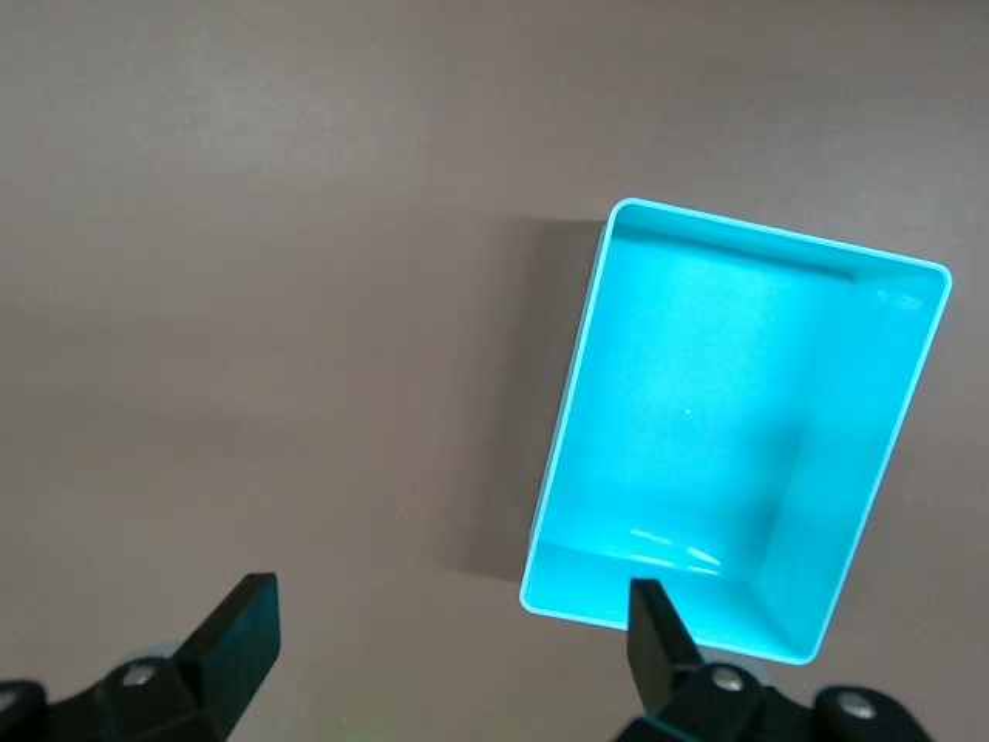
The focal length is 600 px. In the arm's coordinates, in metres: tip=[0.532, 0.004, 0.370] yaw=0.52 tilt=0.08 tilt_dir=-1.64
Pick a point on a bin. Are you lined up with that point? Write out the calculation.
Bin: at (739, 441)
Where the gripper would land: (499, 365)
Gap right in the picture ≈ 0.213 m
Gap up in the picture ≈ -0.068 m
Picture right, in the arm's axes = (cos(yaw), sin(yaw)) = (cos(0.52), sin(0.52)) = (0.868, 0.497)
Picture up, in the arm's axes = (-sin(yaw), cos(yaw)) = (-0.497, 0.868)
Move = gap right · picture right + gap up · picture up = 0.213 · (0.868, 0.497) + (-0.068) · (-0.497, 0.868) = (0.219, 0.047) m
Goal = tip + move = (0.532, 0.004) + (0.219, 0.047) = (0.751, 0.051) m
Length of the move = √(0.219² + 0.047²) = 0.224 m
Lined up (within 0.02 m)? 0.224 ≥ 0.02, so no
